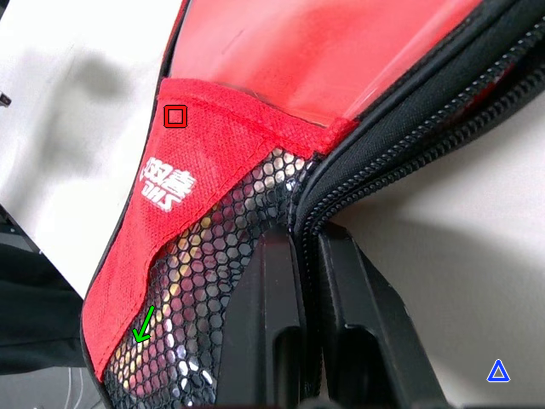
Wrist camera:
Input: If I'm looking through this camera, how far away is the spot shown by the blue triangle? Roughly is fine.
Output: about 80mm
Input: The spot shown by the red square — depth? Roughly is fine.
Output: about 121mm
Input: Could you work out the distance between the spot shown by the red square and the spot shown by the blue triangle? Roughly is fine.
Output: about 122mm
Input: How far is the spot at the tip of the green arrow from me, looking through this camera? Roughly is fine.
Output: about 111mm
